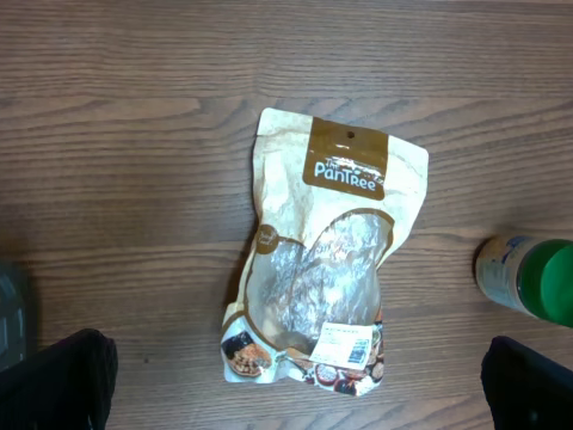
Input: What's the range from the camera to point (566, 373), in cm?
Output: Around 7.1 cm.
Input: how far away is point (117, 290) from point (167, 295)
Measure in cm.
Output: Straight line: 4.1 cm.
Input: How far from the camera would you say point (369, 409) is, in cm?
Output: Looks like 35.5 cm.
